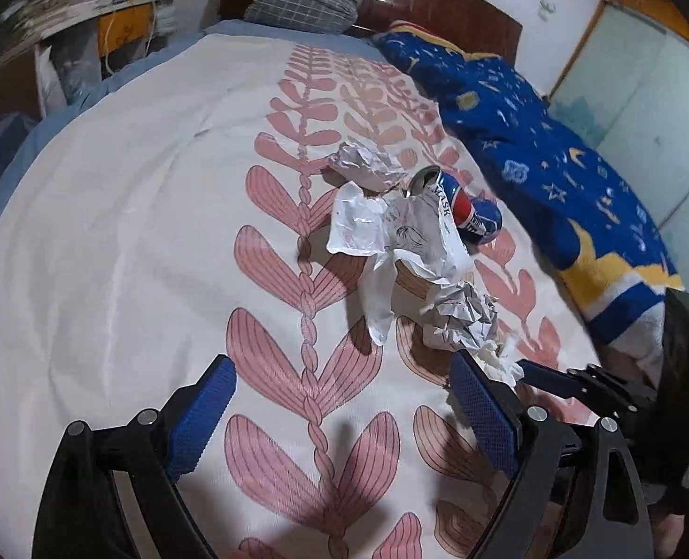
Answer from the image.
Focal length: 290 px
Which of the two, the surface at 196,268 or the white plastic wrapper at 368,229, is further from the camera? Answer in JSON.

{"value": "white plastic wrapper at 368,229"}

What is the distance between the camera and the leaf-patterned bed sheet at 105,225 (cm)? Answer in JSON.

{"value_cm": 16.3}

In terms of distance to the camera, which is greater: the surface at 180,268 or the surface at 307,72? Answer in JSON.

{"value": "surface at 307,72"}

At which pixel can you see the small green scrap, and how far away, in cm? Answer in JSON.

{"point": null, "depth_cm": null}

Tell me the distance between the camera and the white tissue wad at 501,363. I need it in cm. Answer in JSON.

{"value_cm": 17.1}

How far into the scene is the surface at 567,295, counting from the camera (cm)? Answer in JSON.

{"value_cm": 29.2}

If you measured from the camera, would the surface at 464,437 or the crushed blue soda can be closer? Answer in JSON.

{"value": "surface at 464,437"}

